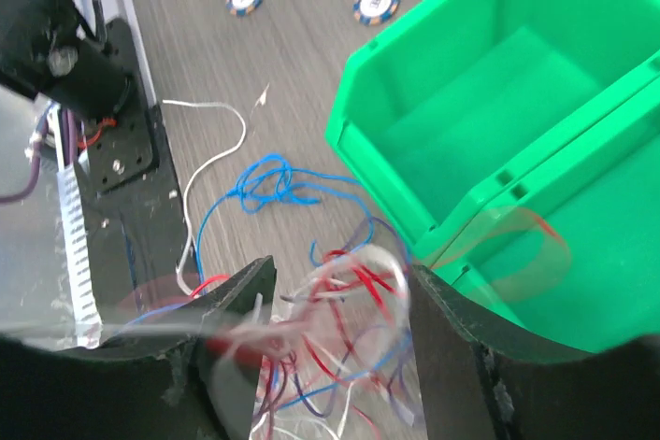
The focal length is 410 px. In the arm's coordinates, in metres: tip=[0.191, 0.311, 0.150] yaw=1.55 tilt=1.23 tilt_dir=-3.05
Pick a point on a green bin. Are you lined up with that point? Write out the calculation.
Green bin: pixel (489, 77)
Going straight down, the gripper lands at: (399, 312)
Gap right in the image ≈ 0.074 m
Gap up in the image ≈ 0.166 m
Image right, in the arm's axes = (cos(yaw), sin(yaw)) = (cos(1.55), sin(1.55)) = (0.021, 1.000)
Image up, in the arm's axes = (-sin(yaw), cos(yaw)) = (-1.000, 0.021)
Move = gap right × image right + gap up × image up = 0.074 × (0.021, 1.000) + 0.166 × (-1.000, 0.021) = (-0.164, 0.077) m
Target = tip + move = (0.191, 0.311) + (-0.164, 0.077) = (0.027, 0.388) m
Distance to move = √((-0.164)² + 0.077²) = 0.181 m
Lined up (within 0.02 m)? 0.181 ≥ 0.02, so no
